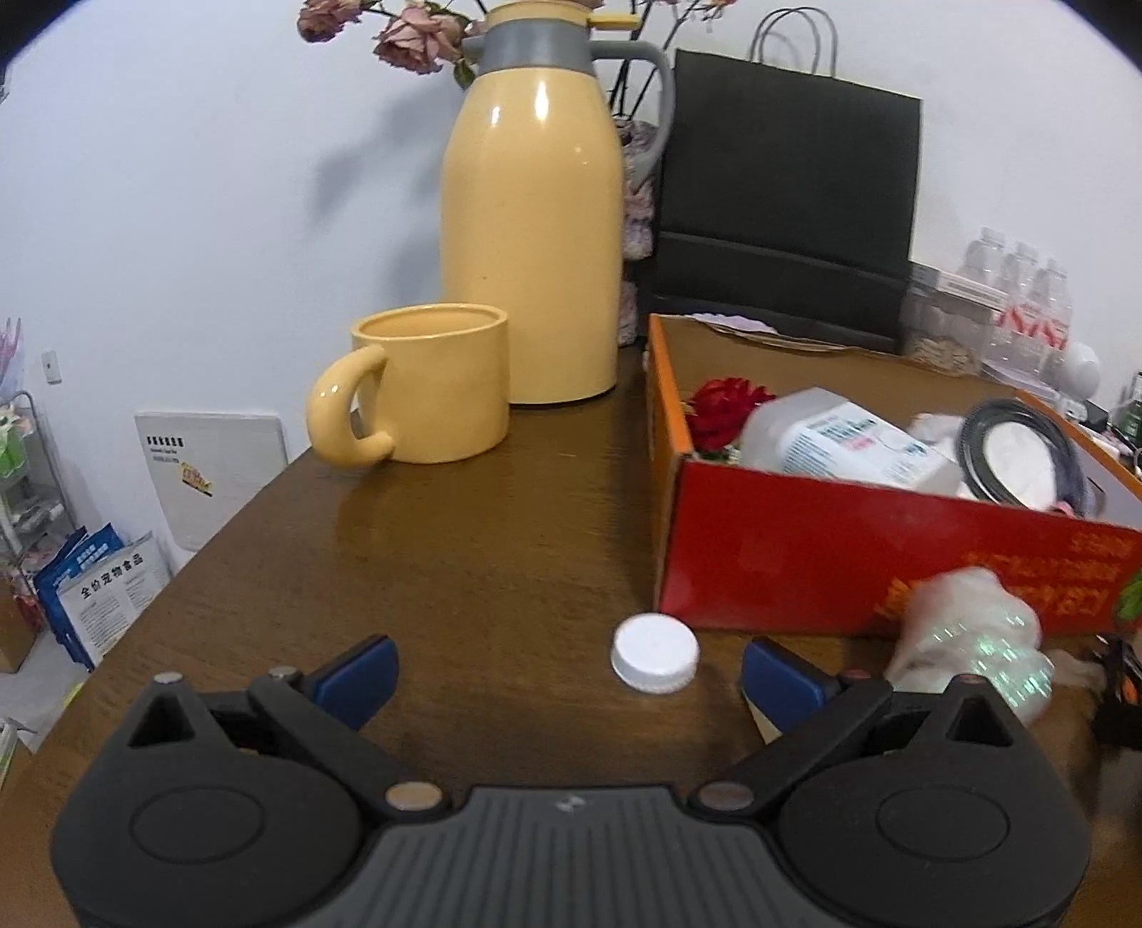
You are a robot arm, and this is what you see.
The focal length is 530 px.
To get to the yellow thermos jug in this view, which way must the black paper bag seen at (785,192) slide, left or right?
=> left
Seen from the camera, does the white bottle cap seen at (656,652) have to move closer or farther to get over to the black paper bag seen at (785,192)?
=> farther
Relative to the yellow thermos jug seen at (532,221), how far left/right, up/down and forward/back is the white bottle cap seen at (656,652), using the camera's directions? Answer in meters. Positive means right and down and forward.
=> +0.054, +0.236, -0.135
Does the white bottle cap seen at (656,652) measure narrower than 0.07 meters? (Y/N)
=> Y
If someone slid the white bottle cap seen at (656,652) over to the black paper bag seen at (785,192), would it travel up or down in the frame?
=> up
